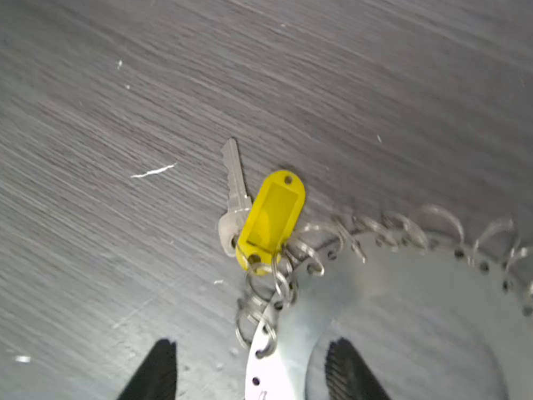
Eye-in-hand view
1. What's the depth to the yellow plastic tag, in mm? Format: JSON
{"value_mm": 173}
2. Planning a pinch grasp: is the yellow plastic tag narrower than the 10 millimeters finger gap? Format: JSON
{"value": false}
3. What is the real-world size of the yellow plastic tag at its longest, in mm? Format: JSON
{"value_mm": 44}
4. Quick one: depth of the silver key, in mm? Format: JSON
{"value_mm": 177}
